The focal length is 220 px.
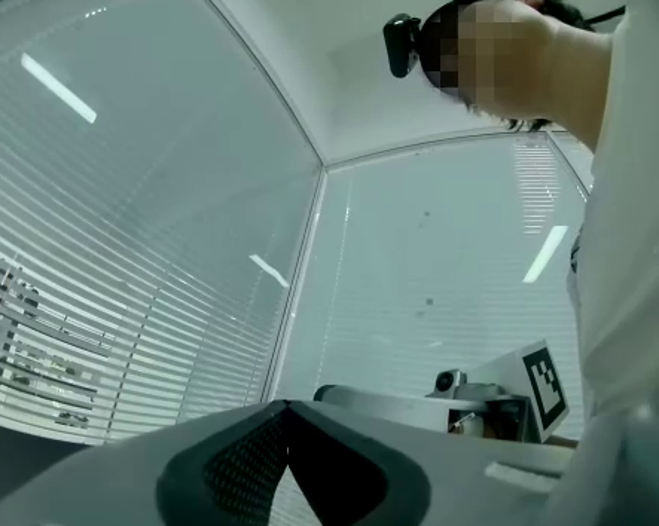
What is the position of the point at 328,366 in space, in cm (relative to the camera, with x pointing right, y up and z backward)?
(0.3, -33.4, -68.3)

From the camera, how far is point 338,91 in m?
1.622

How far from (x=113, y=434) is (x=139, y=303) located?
29.5cm

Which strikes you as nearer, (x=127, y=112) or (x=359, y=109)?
(x=127, y=112)

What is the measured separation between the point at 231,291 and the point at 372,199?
0.704 m

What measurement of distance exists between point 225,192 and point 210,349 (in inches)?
18.04

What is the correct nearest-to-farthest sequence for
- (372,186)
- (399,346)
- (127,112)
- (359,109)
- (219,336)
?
(127,112), (219,336), (399,346), (372,186), (359,109)

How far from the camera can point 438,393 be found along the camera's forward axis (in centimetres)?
16.5

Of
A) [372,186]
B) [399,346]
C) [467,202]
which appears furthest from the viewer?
[372,186]

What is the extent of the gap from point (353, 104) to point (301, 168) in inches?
34.98

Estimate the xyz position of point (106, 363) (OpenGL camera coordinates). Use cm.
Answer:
(-42.6, -18.5, -27.5)

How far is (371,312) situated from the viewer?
0.733 meters

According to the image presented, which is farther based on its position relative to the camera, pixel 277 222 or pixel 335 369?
pixel 277 222

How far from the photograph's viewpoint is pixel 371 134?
1229mm

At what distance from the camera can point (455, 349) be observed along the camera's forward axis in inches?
23.13

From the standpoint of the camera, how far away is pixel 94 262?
0.284 metres

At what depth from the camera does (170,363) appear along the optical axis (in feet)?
1.335

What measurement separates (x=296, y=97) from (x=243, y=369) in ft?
4.037

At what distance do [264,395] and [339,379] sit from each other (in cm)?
27.9

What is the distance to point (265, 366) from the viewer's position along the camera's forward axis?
28.23 inches

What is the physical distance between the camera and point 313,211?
1061 mm

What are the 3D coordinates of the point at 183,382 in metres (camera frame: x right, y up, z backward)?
(-0.354, -0.294, -0.429)

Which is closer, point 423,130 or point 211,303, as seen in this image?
point 211,303
